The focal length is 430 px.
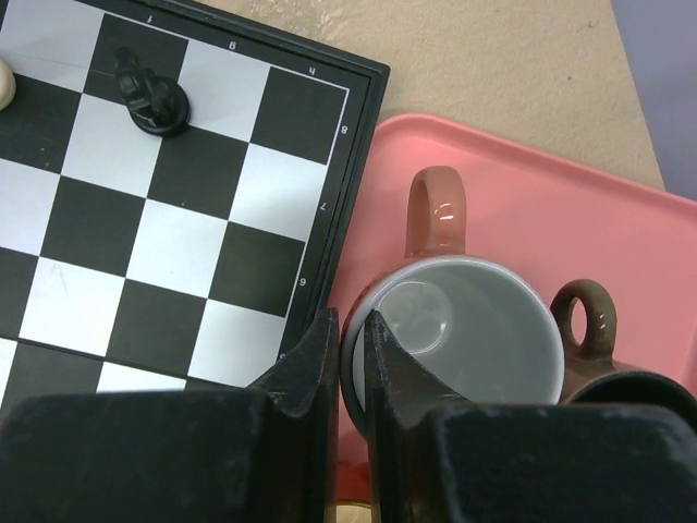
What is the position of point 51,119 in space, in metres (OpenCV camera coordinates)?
(-0.127, -0.062, 0.176)

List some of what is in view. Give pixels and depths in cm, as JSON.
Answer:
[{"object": "brown-handled cup", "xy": [468, 327], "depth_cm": 16.8}]

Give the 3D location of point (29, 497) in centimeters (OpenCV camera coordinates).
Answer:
(-2.3, 1.6, 2.9)

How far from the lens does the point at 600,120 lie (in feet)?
0.750

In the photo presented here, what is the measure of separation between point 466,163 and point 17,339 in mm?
218

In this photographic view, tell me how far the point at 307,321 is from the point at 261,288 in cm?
2.5

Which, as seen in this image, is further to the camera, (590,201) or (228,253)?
(590,201)

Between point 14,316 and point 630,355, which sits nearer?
point 14,316

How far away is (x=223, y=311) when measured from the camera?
18.8cm

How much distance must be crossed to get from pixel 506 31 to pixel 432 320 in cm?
15.7

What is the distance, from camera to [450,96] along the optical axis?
216 millimetres

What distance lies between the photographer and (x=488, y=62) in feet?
0.717

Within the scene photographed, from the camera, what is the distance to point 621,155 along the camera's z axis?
0.231 metres

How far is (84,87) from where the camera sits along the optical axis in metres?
0.177

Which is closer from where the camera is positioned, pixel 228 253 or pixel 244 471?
pixel 244 471

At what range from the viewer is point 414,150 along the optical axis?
21.1 centimetres

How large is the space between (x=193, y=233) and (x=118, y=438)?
0.165 meters

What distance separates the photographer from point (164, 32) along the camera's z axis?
0.589ft
